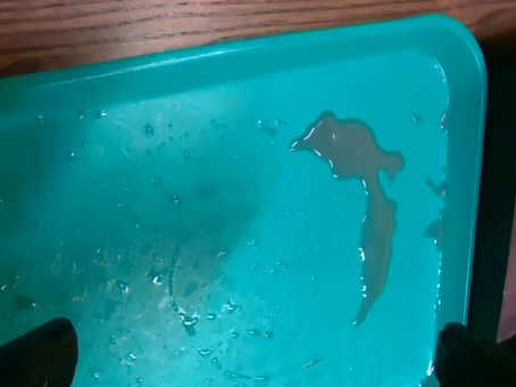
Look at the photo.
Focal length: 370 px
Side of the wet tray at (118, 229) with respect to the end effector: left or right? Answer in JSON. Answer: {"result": "left"}
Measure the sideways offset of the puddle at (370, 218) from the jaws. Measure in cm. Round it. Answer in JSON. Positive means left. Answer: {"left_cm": -7}
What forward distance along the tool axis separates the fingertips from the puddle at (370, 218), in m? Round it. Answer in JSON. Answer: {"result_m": 0.13}
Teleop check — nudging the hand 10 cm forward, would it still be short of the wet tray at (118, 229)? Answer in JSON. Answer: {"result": false}
